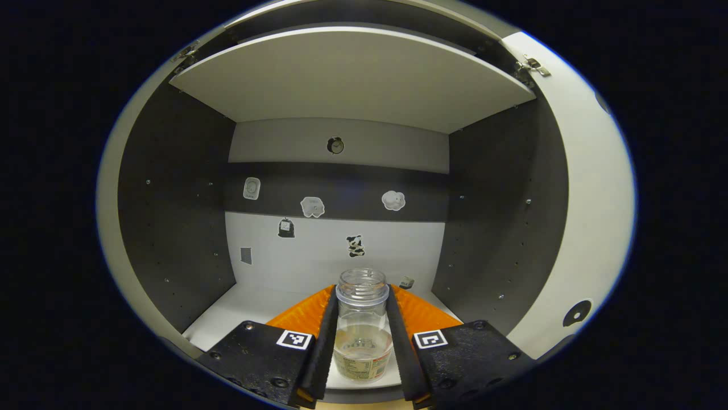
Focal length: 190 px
Of pixel [323, 320] and pixel [260, 114], which is a longer way from the camera?
Options: pixel [260, 114] | pixel [323, 320]
Answer: pixel [260, 114]
Is pixel [236, 202] in excess of 700 millimeters from the lens?
Options: No | Yes
Answer: No
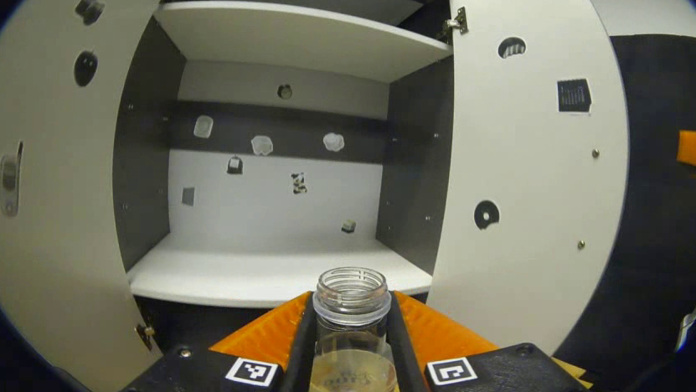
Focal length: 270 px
Of pixel [238, 82] and the bottle seen at [353, 348], which is a longer way from the camera?
Options: the bottle seen at [353, 348] | pixel [238, 82]
Answer: pixel [238, 82]
Is the cabinet seen at [287, 147] in excess of 400 millimeters from the lens?
Options: Yes | No
Answer: Yes
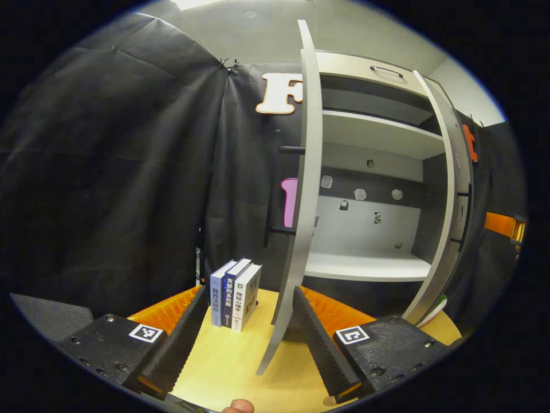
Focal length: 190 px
Of pixel [315, 283] and pixel [224, 235], which is a longer way from the camera?
Options: pixel [224, 235] | pixel [315, 283]
Answer: pixel [224, 235]
Is pixel [202, 295] in excess of 90 millimeters from the lens?
Options: Yes | No
Answer: Yes
